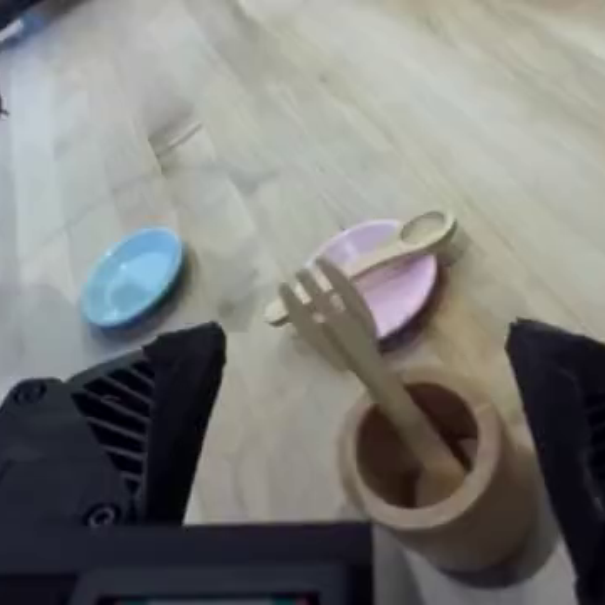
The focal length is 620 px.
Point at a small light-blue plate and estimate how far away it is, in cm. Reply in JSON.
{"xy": [130, 276], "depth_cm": 41.3}
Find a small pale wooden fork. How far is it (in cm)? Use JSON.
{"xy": [360, 357], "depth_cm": 21.6}
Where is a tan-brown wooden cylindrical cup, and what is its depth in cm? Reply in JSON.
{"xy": [478, 518], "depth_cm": 19.3}
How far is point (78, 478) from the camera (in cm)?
11.8
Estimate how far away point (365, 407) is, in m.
0.219
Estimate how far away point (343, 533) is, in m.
0.100
